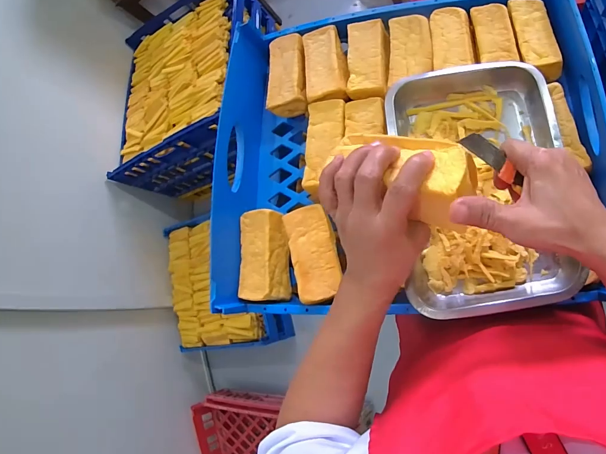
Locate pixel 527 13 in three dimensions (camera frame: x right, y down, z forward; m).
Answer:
(0.315, -0.330, 0.404)

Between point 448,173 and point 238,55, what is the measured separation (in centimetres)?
45.2

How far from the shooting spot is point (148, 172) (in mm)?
1410

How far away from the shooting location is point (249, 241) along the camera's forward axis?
1.846 feet

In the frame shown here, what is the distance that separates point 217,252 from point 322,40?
0.372 metres

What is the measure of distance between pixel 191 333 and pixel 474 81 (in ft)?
4.660

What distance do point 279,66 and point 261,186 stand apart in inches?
8.21

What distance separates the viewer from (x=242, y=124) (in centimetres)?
58.5

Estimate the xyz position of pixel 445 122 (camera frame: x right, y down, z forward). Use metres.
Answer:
(0.179, -0.137, 0.432)

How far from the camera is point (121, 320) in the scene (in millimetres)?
1435

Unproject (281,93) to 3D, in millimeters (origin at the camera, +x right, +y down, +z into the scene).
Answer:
(-44, -213, 567)

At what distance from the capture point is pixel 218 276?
1.706 feet

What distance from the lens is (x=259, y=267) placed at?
54.5 cm

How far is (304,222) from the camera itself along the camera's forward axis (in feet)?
1.746

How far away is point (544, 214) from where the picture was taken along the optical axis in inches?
8.92

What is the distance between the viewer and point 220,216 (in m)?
0.533
